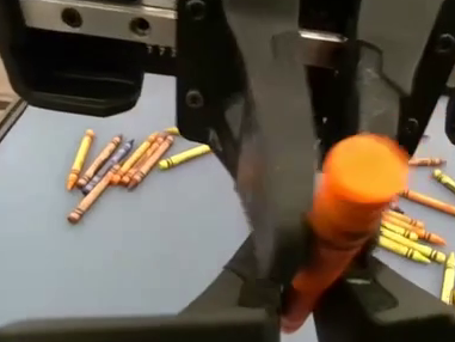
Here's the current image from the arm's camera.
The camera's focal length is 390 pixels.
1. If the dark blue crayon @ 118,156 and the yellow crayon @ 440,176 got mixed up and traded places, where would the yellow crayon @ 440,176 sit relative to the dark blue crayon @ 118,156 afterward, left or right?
left
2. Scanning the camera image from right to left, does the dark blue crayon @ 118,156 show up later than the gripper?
yes
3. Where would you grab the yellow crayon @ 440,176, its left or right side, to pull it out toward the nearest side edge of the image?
right
